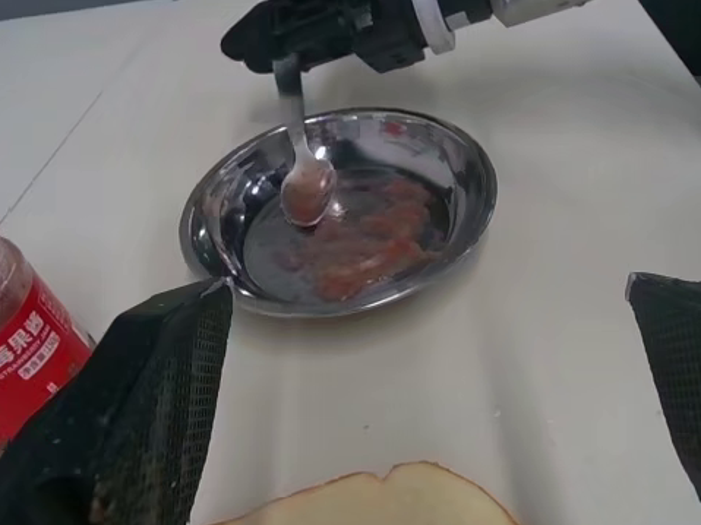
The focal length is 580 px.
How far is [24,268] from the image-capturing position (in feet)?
0.614

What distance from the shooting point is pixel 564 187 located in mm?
253

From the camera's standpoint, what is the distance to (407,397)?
19.6cm

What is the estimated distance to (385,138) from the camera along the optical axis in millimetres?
277

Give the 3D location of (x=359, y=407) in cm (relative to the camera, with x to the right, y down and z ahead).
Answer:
(0.3, 4.9, 19.8)

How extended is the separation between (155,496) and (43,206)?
299mm

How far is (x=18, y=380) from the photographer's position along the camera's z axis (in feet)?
0.633

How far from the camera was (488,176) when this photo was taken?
0.790 ft

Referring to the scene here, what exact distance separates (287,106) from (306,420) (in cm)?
16.1

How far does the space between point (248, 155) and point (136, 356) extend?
0.707 feet

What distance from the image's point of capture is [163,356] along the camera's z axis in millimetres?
72

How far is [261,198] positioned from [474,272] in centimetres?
10.7

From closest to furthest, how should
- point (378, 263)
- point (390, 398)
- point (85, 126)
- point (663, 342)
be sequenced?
point (663, 342) < point (390, 398) < point (378, 263) < point (85, 126)

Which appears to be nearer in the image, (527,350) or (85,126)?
(527,350)

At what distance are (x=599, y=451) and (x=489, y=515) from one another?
0.042 meters

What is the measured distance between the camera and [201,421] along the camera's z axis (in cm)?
8.6

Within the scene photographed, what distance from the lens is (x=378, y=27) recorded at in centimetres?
26.4

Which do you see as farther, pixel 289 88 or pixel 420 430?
pixel 289 88

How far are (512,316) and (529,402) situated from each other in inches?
1.42

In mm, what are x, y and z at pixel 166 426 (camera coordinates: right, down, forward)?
(-22, 20, 72)

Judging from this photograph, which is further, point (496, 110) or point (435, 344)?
point (496, 110)

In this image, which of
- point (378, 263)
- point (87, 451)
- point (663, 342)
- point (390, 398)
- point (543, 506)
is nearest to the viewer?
point (87, 451)

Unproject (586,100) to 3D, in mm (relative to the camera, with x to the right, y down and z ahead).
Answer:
(127, -88, 300)
